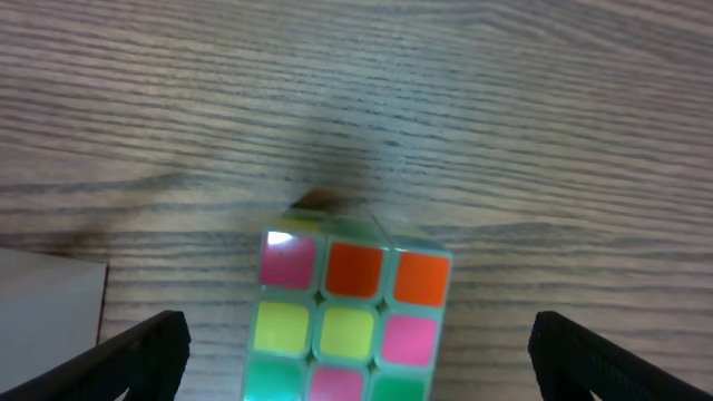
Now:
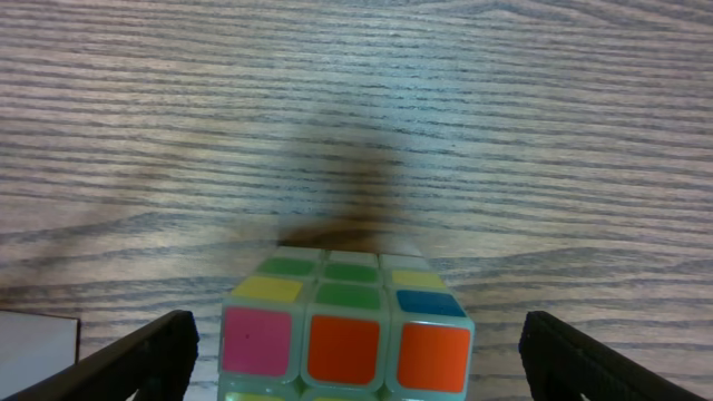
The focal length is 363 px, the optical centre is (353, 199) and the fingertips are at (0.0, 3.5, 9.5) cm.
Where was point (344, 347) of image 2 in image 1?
[354, 268]
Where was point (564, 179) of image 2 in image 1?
[528, 166]
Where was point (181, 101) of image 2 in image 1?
[213, 79]
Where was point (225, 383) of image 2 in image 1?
[261, 294]
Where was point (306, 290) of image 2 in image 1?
[325, 227]
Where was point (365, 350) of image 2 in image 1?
[371, 271]
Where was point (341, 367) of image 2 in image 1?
[351, 283]
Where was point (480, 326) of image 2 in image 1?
[454, 285]
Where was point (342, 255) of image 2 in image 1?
[345, 215]
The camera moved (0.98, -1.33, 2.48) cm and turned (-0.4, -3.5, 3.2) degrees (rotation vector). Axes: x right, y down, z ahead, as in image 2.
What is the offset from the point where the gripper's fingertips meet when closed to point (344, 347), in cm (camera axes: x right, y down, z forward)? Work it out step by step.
Match in image 1: (354, 268)
Lens distortion: small
Corrected for the turn = (354, 268) rotated by (0.4, 3.5, -3.2) degrees = (380, 265)
Parallax in y = 265 - 347 = -82 px
Pixels from centre = 265 - 199 = 66 px
Depth = (focal length * move down - pixels from centre * move ahead) / parallax = (363 * (-1.33) - 66 * 2.48) / (-82) = (-482.79 - 163.68) / (-82) = -646.47 / (-82) = 7.9 cm
Right of the camera = (x - centre x) * depth / focal length = (344 - 353) * 7.9 / 363 = -0.2 cm
Down from the camera = (y - centre y) * depth / focal length = (347 - 199) * 7.9 / 363 = 3.2 cm
From the fingertips = (right, down, depth) - fingertips = (-0.2, 3.2, 7.9) - (0.0, 3.5, 9.5) = (-0.2, -0.3, -1.6) cm
Would the fingertips close on that exact spot? yes
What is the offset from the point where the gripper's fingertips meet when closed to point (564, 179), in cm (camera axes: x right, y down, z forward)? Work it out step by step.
Match in image 1: (528, 166)
Lens distortion: small
Corrected for the turn = (528, 166) rotated by (0.4, 3.5, -3.2) degrees = (554, 152)
Parallax in y = 152 - 179 = -27 px
Pixels from centre = 152 - 199 = -47 px
Depth = (focal length * move down - pixels from centre * move ahead) / parallax = (363 * (-1.33) - (-47) * 2.48) / (-27) = (-482.79 - (-116.56)) / (-27) = -366.23 / (-27) = 13.6 cm
Right of the camera = (x - centre x) * depth / focal length = (564 - 353) * 13.6 / 363 = 7.9 cm
Down from the camera = (y - centre y) * depth / focal length = (179 - 199) * 13.6 / 363 = -0.7 cm
From the fingertips = (right, down, depth) - fingertips = (7.9, -0.7, 13.6) - (0.0, 3.5, 9.5) = (7.9, -4.2, 4.1) cm
Would the fingertips close on that exact spot? no
